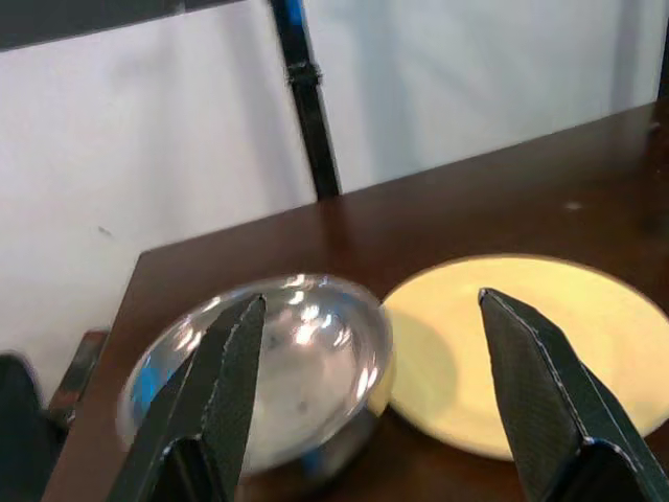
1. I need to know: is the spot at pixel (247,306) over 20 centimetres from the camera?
No
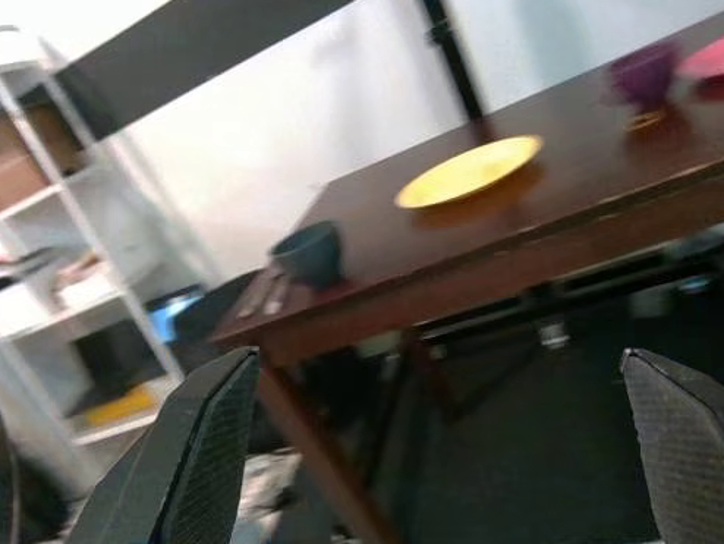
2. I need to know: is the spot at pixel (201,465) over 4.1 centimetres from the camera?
Yes
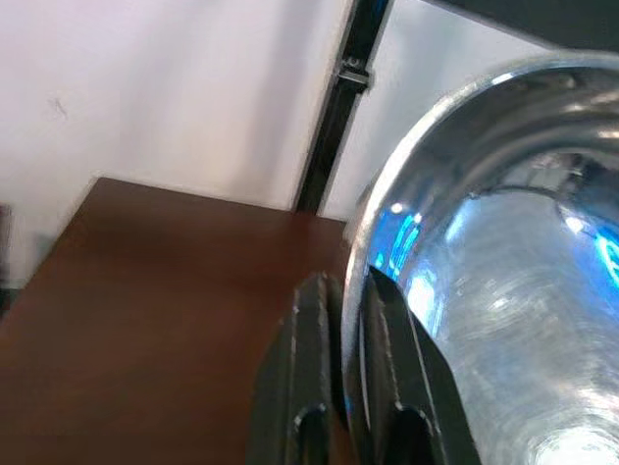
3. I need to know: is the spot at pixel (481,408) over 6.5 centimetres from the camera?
Yes
